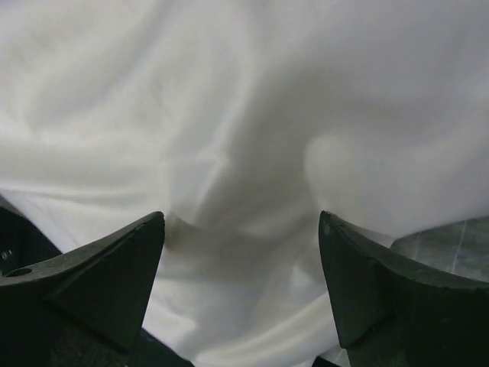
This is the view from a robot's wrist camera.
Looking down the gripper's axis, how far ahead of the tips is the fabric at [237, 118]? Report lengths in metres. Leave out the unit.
0.035
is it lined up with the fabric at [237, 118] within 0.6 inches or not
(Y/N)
N.
